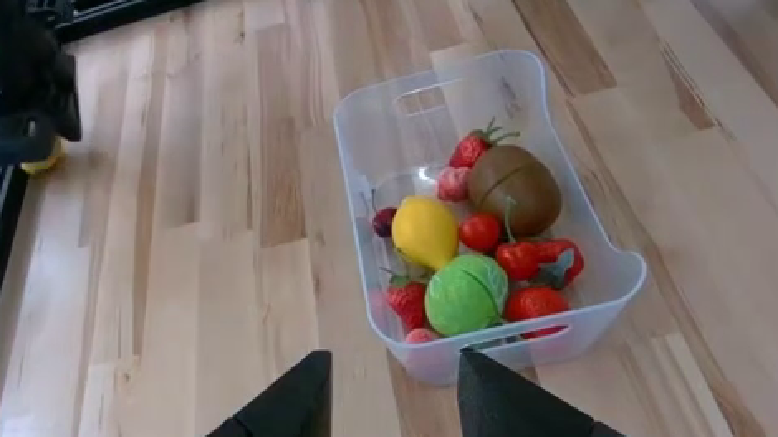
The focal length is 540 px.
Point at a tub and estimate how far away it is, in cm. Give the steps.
Pixel: (485, 217)
Edge pixels: (443, 67), (527, 367)
Apparent size = sqrt((527 - 443)^2 + (367 - 67)^2) = 312 px
Physical size ≈ 20.1 cm
Distance = focal length * physical size / apparent size = 540 * 20.1 / 312 = 34.8 cm
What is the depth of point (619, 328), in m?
0.322
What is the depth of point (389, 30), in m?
0.508
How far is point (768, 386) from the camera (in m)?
0.289
